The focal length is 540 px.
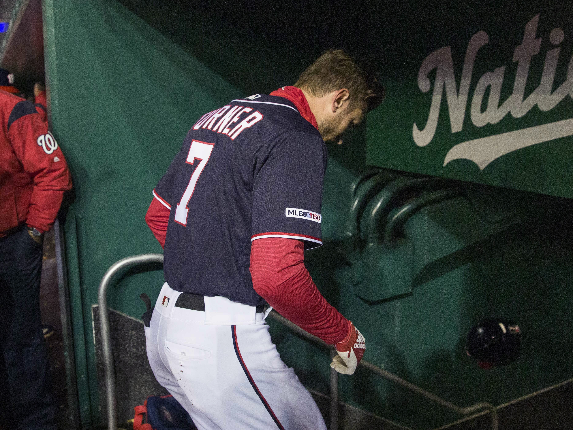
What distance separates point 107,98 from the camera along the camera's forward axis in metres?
2.93

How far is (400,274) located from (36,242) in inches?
84.3

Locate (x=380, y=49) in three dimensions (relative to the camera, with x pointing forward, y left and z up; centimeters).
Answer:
(351, -62, 108)

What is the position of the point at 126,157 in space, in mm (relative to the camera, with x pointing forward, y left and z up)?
(3033, 878, 315)

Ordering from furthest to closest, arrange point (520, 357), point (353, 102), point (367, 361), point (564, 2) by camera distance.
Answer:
1. point (520, 357)
2. point (367, 361)
3. point (564, 2)
4. point (353, 102)

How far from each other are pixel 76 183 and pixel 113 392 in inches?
43.9

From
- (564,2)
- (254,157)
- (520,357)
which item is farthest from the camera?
(520,357)

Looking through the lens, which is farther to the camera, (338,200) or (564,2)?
(338,200)

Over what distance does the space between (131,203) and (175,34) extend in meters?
0.98

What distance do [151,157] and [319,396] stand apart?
2035 millimetres

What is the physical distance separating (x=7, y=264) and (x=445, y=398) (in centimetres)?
305

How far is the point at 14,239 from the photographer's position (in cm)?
265

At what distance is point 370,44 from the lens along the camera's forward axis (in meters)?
3.59

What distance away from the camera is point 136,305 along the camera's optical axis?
10.3ft

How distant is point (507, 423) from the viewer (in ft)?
14.5

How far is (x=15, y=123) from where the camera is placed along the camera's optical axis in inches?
103

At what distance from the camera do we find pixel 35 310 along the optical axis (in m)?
2.72

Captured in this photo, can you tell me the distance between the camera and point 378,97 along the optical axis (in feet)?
6.09

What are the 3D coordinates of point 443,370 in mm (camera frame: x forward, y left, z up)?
(3899, -1153, -1138)

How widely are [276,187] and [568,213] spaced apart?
11.4 ft

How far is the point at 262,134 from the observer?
151cm

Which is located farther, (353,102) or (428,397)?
(428,397)

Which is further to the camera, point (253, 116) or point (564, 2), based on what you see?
point (564, 2)
